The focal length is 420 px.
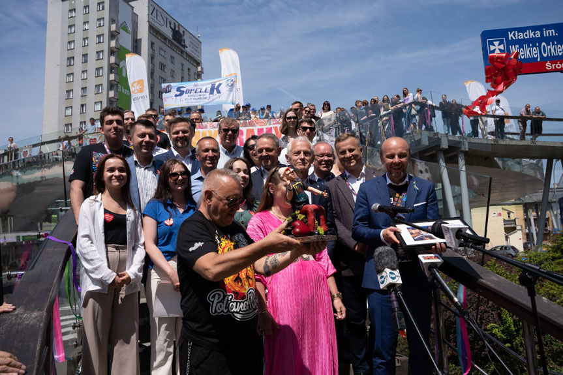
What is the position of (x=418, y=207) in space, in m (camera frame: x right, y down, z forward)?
(1.07, 0.16, 3.28)

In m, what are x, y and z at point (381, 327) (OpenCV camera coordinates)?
(0.73, 1.02, 3.08)

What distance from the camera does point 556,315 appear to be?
6.73 feet

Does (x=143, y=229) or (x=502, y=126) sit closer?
(x=143, y=229)

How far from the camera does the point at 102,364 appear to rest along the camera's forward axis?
317 centimetres

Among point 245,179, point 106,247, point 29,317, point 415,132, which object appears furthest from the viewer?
point 415,132

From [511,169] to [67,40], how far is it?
6237 cm

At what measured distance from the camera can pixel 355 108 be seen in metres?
11.1

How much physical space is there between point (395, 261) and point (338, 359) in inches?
74.7

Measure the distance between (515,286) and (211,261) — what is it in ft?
5.87

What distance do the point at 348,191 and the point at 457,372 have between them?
8.27 ft

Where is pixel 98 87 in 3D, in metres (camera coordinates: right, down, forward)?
(-25.40, -13.97, 58.56)

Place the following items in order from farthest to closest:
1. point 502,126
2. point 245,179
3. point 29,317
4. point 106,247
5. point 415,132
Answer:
point 502,126, point 415,132, point 245,179, point 106,247, point 29,317

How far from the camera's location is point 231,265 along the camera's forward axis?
2076 millimetres

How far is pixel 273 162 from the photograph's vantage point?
182 inches

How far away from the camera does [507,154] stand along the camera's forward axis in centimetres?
1636

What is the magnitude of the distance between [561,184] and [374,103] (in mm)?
11153

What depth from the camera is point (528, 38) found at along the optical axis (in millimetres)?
15836

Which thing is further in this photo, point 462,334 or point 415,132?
point 415,132

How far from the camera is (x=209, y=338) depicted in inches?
91.3

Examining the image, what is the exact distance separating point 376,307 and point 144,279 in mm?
2074

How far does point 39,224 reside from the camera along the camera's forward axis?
6.47 m
